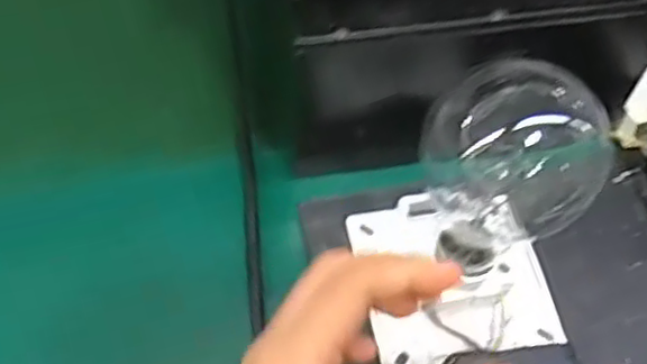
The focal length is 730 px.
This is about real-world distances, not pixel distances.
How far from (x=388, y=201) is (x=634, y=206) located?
131 mm

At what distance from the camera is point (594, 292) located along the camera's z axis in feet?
1.20

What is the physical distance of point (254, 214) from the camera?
377mm

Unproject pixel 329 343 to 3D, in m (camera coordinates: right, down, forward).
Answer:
(0.002, 0.050, 0.227)

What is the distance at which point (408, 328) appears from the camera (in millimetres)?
345

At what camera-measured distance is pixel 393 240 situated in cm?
37.1

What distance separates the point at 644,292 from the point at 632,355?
3.6cm

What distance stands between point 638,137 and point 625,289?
89mm

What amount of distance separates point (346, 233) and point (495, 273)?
0.08 metres

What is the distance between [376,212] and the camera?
0.38 m

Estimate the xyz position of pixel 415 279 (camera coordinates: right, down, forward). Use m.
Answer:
(0.031, 0.033, 0.248)

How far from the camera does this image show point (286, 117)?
0.41 m

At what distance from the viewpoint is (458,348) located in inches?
13.36

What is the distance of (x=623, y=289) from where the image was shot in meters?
0.37

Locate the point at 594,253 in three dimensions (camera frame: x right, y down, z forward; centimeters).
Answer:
(13.9, 3.7, 37.7)

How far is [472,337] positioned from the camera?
1.125 ft
